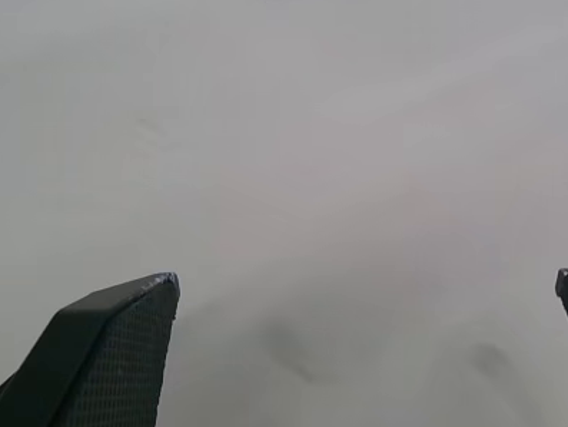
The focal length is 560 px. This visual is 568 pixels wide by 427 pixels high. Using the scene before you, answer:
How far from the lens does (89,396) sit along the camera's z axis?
0.215 ft

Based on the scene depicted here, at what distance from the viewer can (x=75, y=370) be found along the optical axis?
65 millimetres

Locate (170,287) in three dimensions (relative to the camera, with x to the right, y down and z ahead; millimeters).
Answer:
(-20, 13, 101)

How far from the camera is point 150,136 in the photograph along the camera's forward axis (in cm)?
19.2

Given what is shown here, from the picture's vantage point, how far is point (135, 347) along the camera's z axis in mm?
82

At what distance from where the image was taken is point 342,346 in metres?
0.140

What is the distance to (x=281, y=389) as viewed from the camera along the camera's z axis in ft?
0.425

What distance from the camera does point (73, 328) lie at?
7.2 cm

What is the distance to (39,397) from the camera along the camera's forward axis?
6.2 cm

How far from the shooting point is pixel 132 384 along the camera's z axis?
0.080m
